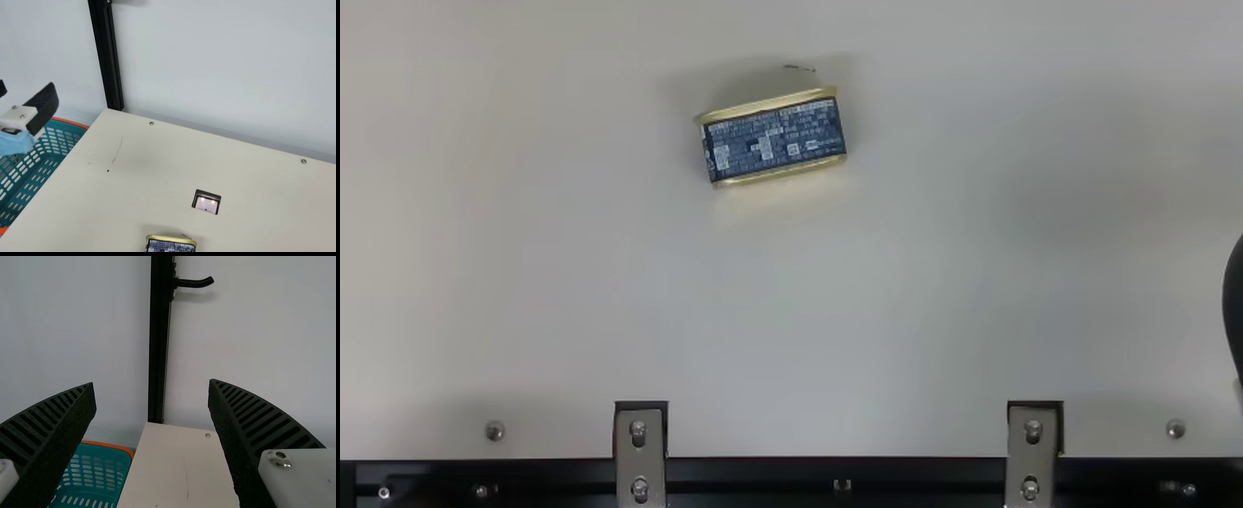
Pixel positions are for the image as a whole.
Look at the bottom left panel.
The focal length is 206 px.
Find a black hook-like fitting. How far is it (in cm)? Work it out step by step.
Position in the image: (194, 282)
Edge pixels: (174, 283), (213, 281)
Span in the image = sqrt((213 - 174)^2 + (283 - 281)^2) = 39 px
Actual span ≈ 7.8 cm
Depth = focal length * actual span / span in the image = 206 * 7.8 / 39 = 41.2 cm
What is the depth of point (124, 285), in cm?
44.3
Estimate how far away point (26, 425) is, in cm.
8.4
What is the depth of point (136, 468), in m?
0.439
